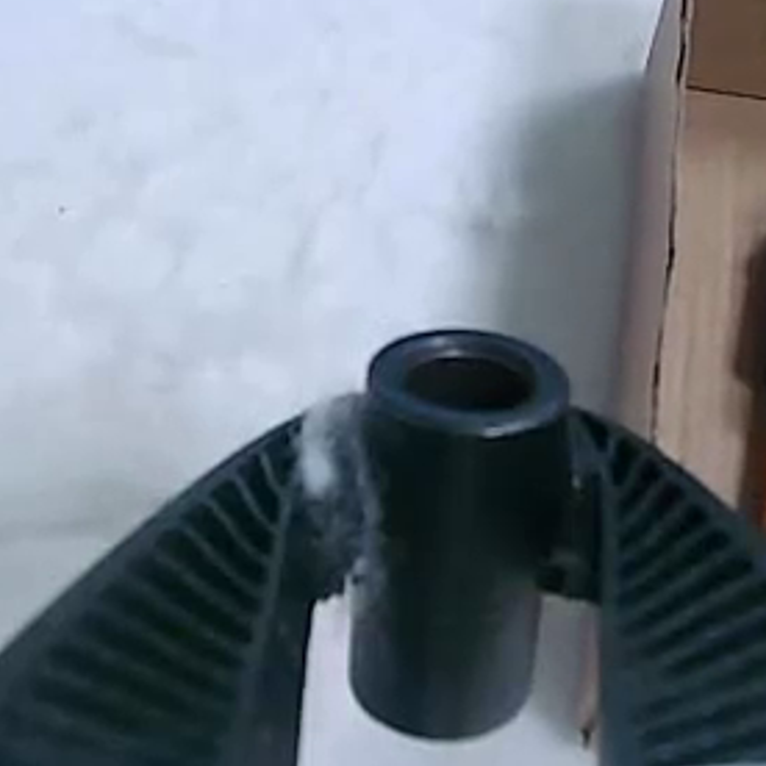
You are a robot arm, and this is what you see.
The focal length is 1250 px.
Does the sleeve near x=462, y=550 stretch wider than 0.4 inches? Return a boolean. True
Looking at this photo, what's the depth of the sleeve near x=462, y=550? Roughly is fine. It's roughly 5 inches from the lens.
